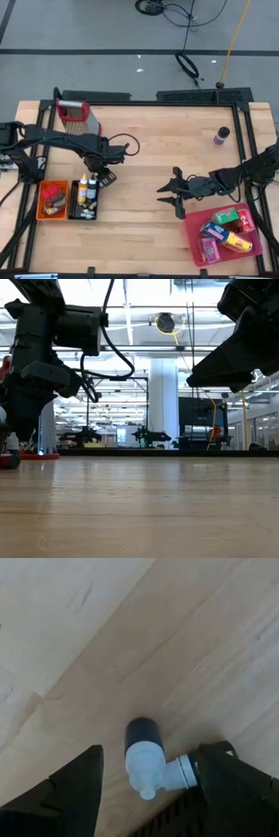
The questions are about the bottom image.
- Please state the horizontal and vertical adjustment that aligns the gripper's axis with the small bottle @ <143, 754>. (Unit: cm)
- 0.2 centimeters to the left and 0.0 centimeters down in the gripper's frame.
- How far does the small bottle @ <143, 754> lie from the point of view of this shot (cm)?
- Depth: 11.0 centimeters.
